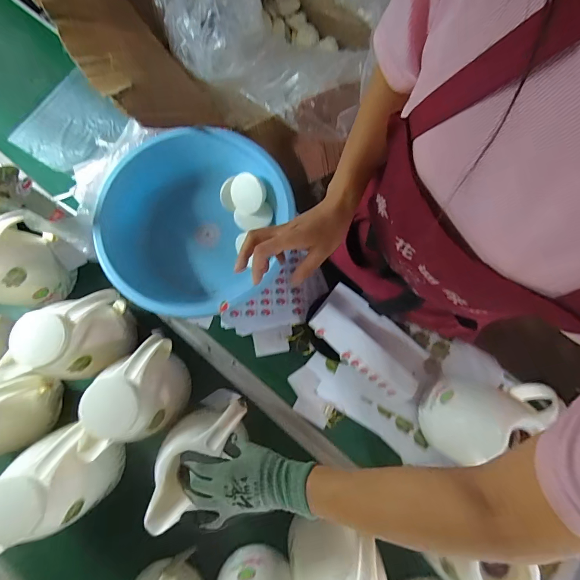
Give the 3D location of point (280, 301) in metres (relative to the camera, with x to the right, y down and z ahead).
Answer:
(-0.023, 0.019, 0.736)

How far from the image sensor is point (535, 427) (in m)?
0.540

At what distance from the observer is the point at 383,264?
1.719 feet

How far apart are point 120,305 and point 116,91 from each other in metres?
0.413

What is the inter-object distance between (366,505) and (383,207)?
1.078ft

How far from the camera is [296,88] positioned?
74.7 cm

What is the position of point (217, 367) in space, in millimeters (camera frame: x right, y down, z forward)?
(-154, 156, 720)

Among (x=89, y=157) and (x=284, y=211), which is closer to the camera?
(x=284, y=211)

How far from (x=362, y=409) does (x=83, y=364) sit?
1.718ft

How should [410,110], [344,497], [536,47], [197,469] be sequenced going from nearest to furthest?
[536,47] < [410,110] < [344,497] < [197,469]

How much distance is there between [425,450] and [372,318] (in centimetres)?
26.9

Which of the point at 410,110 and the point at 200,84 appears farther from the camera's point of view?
the point at 200,84

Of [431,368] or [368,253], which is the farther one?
[431,368]

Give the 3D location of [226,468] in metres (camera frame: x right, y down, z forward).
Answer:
(-0.085, 0.225, 0.460)

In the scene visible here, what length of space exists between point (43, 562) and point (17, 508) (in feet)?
0.975

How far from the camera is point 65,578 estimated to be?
2.219 feet

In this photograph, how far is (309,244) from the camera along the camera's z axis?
0.438 meters

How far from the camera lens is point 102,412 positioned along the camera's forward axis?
491mm

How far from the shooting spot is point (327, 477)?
1.403ft

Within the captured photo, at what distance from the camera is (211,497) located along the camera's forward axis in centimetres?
46.5

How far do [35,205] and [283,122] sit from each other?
0.513 meters

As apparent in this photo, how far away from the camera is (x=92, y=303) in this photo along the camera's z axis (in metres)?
0.545

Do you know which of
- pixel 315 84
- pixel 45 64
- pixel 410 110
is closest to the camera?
pixel 410 110
